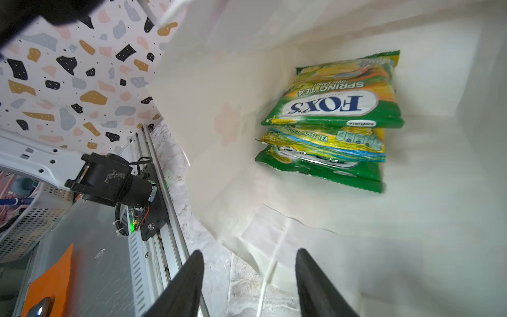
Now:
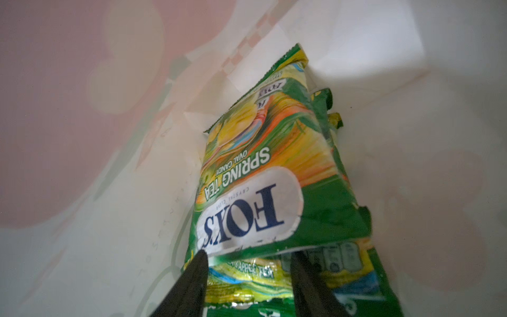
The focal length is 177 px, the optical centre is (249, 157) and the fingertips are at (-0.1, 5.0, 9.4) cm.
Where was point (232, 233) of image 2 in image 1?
[321, 109]
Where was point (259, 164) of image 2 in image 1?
[354, 87]
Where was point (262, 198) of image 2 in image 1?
[351, 99]
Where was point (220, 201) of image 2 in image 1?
[314, 96]
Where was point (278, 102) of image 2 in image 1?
[377, 68]
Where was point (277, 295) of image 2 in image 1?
[320, 152]
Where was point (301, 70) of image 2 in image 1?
[392, 66]
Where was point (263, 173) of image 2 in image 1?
[356, 90]
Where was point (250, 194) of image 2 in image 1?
[343, 96]
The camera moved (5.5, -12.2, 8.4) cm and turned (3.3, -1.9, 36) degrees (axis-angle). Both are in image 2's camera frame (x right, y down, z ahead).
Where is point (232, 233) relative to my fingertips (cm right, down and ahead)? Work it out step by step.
Same point in image 1: (321, 109)
Lens distortion: small
With the camera's turn undone = (321, 109) rotated by (-3.3, 1.9, -36) degrees = (287, 84)
Shift in y = 84 − 233 = -149 px
Pixels from centre = 84 − 157 = -73 px
Depth = (focal length × move down − pixels from centre × move ahead) / shift = (177 × (-12.2) − (-73) × 8.4) / (-149) = (-2159.4 − (-613.2)) / (-149) = -1546.2 / (-149) = 10.4 cm
Right of the camera ≈ -1.0 cm
Down from the camera ≈ 4.2 cm
From the fingertips = (right, down, depth) − fingertips = (-1.0, 4.2, 10.4) − (-0.1, 5.0, 9.4) = (-0.9, -0.8, 1.0) cm
Between the fingers? maybe
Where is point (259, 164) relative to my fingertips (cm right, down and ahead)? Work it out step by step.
Same point in image 1: (354, 87)
Lens distortion: small
With the camera's turn undone = (354, 87) rotated by (-3.3, 1.9, -36) degrees = (301, 48)
Shift in y = 48 − 164 = -116 px
Pixels from centre = 48 − 157 = -109 px
Depth = (focal length × move down − pixels from centre × move ahead) / shift = (177 × (-12.2) − (-109) × 8.4) / (-116) = (-2159.4 − (-915.6)) / (-116) = -1243.8 / (-116) = 10.7 cm
Right of the camera = (x − centre x) × depth / focal length = (259 − 249) × 10.7 / 177 = 0.6 cm
Down from the camera = (y − centre y) × depth / focal length = (164 − 157) × 10.7 / 177 = 0.4 cm
From the fingertips = (right, down, depth) − fingertips = (0.6, 0.4, 10.7) − (-0.1, 5.0, 9.4) = (0.7, -4.6, 1.3) cm
Between the fingers? no
